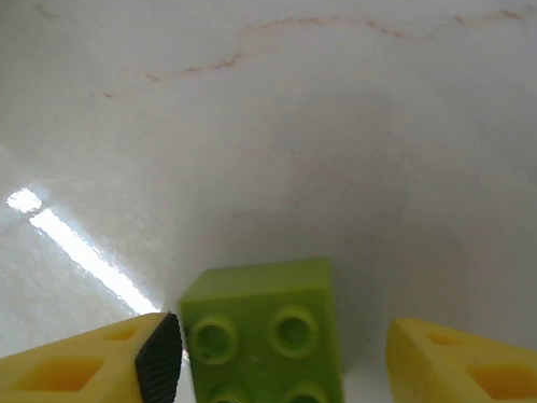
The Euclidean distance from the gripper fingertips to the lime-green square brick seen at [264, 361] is 1.0 cm.
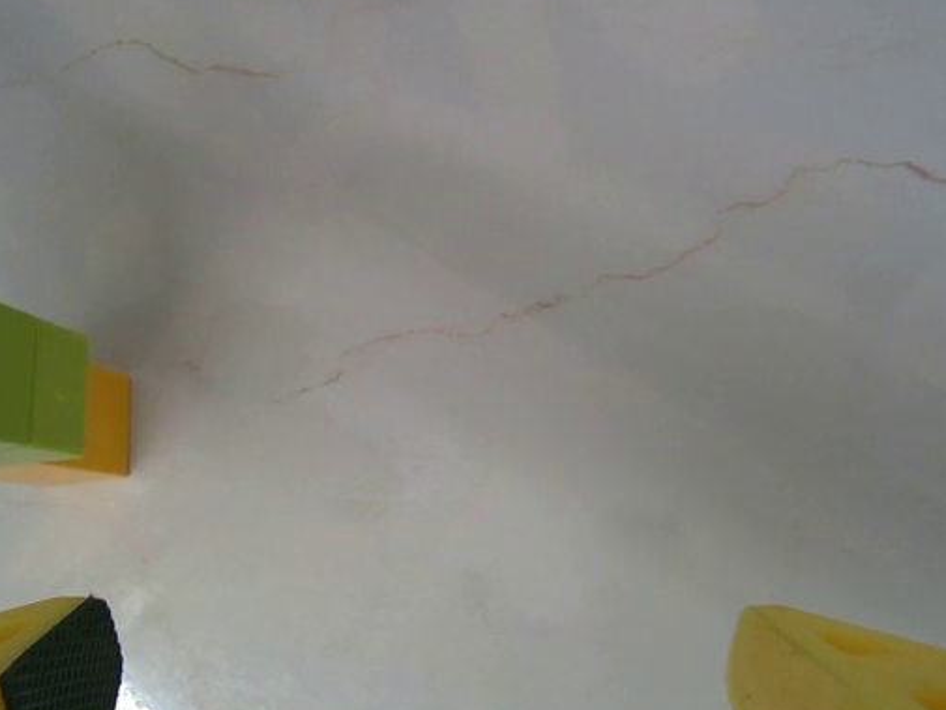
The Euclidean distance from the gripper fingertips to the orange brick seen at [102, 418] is 15.5 cm.
